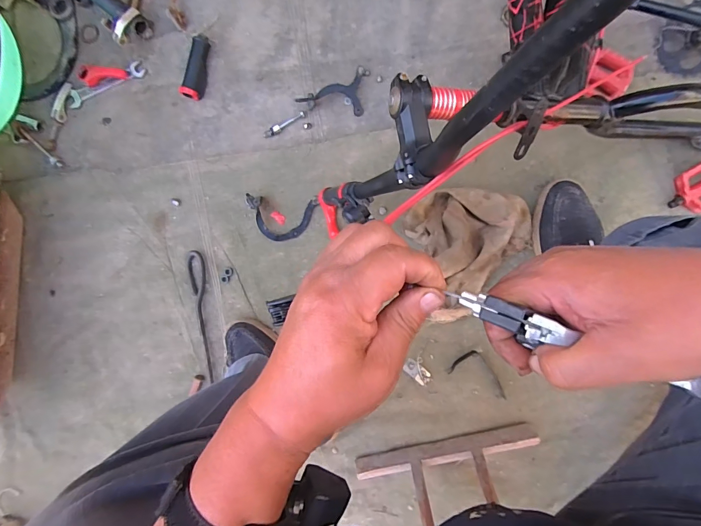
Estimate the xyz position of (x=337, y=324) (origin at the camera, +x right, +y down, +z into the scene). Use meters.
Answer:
(-0.007, 0.031, 0.196)

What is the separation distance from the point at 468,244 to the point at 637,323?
1.425 ft

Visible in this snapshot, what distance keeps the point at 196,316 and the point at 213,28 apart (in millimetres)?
509

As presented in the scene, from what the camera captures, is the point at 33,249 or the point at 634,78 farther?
the point at 33,249

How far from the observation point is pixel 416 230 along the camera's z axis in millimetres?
655

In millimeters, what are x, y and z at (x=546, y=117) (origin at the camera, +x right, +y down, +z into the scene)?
(236, -175, 457)

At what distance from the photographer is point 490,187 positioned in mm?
670

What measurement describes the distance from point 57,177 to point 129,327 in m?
0.298

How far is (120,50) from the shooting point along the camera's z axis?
664mm

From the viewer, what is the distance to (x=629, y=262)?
196 mm

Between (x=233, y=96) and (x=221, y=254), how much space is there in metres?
0.279

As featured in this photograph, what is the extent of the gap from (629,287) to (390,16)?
0.625m

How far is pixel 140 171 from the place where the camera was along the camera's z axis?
67.7 centimetres

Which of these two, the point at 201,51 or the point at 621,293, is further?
the point at 201,51

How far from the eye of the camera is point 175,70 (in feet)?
2.151

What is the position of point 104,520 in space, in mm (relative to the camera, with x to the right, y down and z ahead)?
(-173, 181, 267)

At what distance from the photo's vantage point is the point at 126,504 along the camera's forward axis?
0.282 meters

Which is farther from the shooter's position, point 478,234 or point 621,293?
point 478,234

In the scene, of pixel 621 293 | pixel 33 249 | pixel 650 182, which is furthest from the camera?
pixel 33 249

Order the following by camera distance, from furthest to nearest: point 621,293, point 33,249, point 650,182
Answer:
point 33,249, point 650,182, point 621,293

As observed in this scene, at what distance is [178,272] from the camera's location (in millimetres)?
705

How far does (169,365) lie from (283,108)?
0.516m

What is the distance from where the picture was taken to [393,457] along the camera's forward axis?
2.230ft
